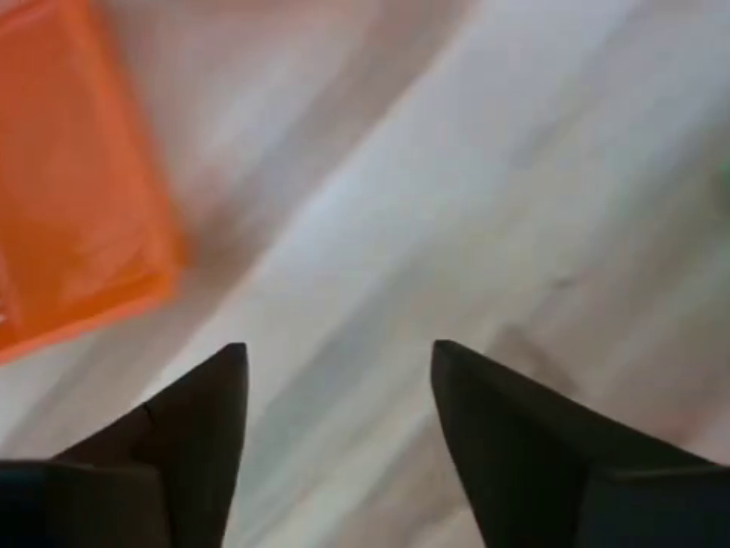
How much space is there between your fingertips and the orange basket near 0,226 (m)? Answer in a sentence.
The orange basket near 0,226 lies roughly 0.185 m from the fingertips.
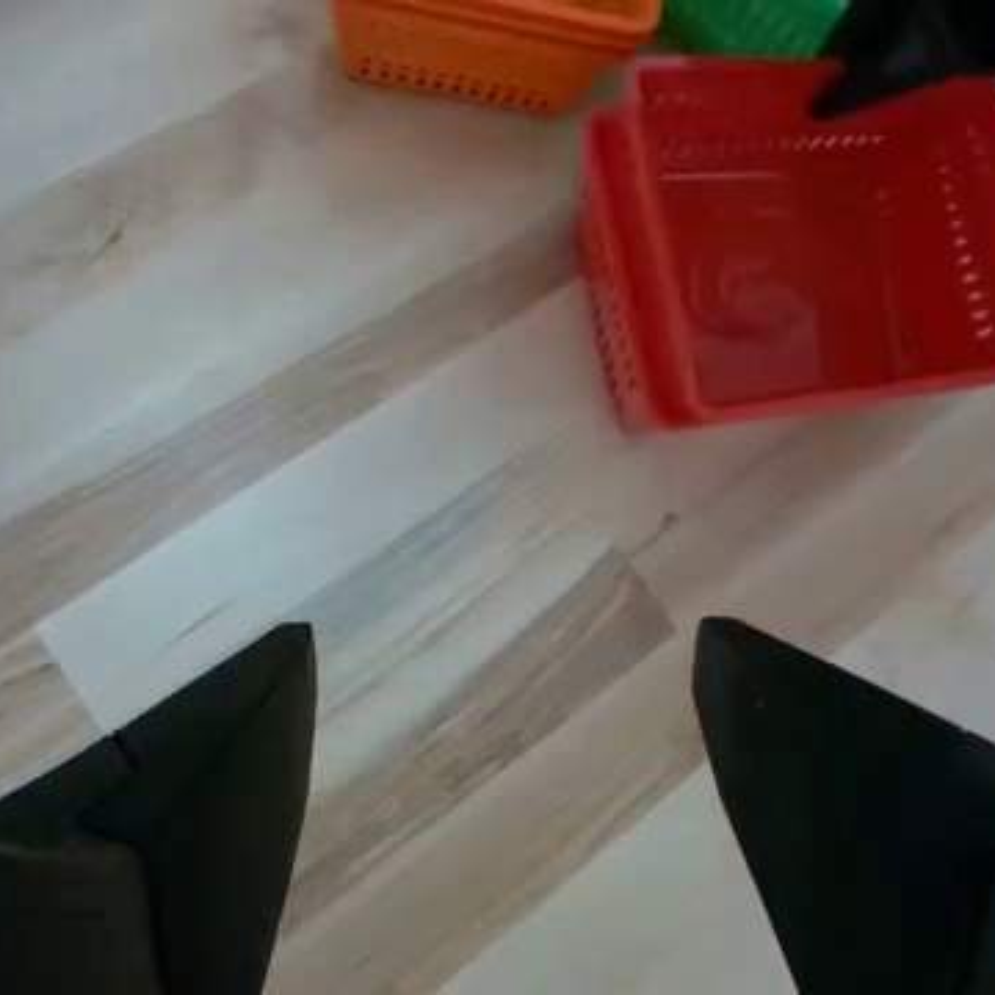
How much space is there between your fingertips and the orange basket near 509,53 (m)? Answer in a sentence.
The orange basket near 509,53 lies roughly 0.270 m from the fingertips.
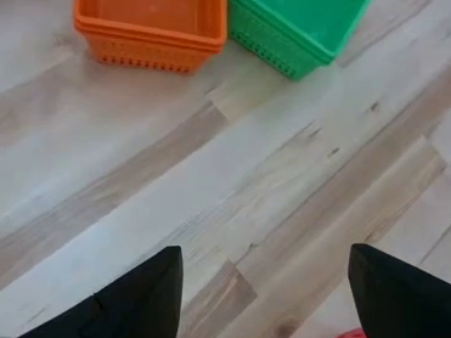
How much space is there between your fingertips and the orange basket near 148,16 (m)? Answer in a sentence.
The orange basket near 148,16 lies roughly 0.323 m from the fingertips.
